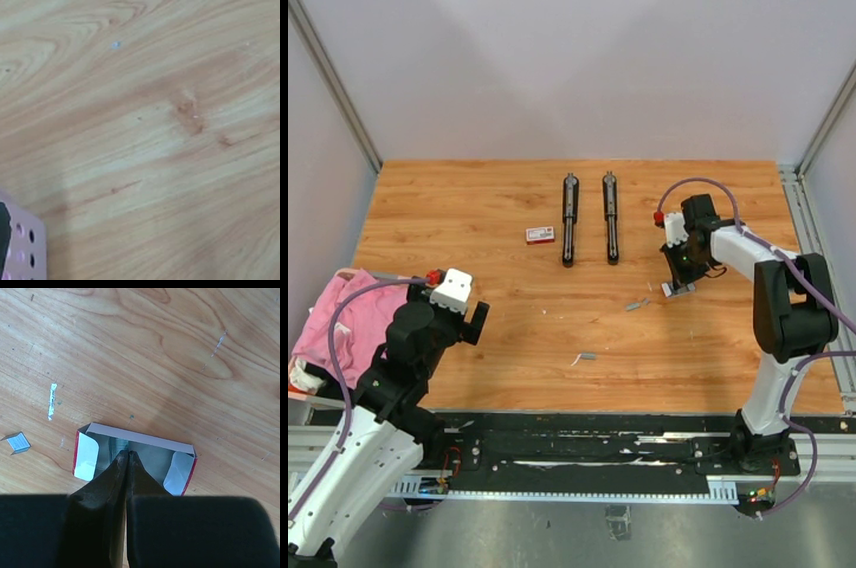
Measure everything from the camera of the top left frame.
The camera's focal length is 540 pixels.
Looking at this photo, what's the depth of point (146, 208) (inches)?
13 inches
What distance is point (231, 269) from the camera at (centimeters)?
30 centimeters
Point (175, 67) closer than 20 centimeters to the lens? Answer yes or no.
No
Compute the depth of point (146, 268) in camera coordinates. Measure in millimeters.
315 millimeters
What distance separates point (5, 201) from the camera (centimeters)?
30 centimeters
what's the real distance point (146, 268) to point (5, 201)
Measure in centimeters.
9 centimeters
